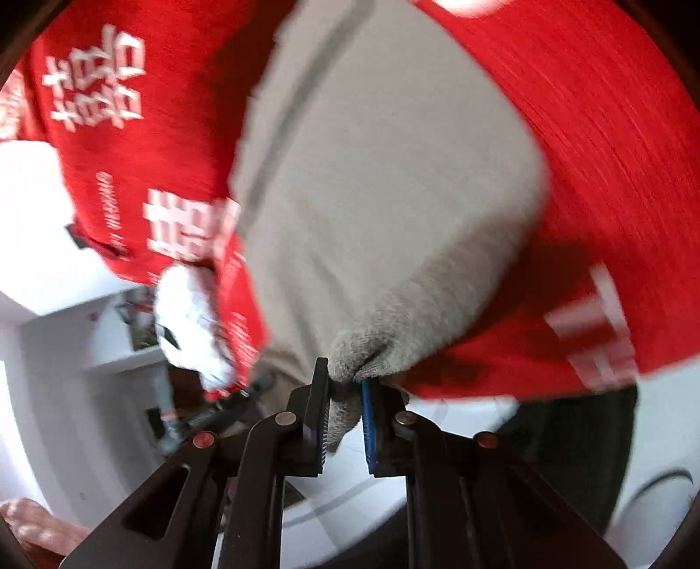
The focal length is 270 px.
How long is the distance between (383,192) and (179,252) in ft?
2.995

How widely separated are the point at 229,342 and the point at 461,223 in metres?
0.893

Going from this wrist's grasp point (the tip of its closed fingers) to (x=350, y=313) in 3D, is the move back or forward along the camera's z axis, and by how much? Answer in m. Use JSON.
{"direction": "forward", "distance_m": 0.065}

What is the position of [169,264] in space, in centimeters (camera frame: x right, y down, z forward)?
(-68.2, -12.0, 88.4)

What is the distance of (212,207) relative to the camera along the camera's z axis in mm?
649

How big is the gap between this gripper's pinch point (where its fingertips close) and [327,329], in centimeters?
9.6

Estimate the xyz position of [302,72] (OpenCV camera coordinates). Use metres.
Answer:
(-0.038, -0.200, 0.178)

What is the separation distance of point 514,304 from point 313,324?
0.565ft

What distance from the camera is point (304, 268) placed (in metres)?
0.236

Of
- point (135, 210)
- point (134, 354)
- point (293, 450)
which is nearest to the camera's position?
point (293, 450)

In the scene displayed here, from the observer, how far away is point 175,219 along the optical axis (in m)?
0.660

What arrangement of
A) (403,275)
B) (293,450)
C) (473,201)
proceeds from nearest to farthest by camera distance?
(293,450), (473,201), (403,275)

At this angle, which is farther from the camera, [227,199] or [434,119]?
[227,199]

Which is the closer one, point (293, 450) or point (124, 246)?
point (293, 450)

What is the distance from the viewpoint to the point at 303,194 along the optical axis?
21.8 cm

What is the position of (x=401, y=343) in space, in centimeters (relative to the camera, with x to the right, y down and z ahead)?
(2.3, 1.9, 10.5)

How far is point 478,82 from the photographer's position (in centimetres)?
8.3

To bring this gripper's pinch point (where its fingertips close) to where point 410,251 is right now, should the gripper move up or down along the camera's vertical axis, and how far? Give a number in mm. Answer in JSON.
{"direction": "up", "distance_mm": 60}

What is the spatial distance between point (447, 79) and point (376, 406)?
0.500 feet

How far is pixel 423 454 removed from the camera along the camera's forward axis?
0.208 feet

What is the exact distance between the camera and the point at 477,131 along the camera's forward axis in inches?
3.68

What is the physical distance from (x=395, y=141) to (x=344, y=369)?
123mm

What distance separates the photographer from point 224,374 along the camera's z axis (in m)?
0.848

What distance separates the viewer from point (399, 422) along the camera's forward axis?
3.10 inches

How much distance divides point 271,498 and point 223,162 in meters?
0.635

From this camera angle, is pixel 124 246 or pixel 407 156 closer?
pixel 407 156

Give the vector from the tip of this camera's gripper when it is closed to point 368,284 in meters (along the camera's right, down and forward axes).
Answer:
(0.015, -0.044, 0.046)
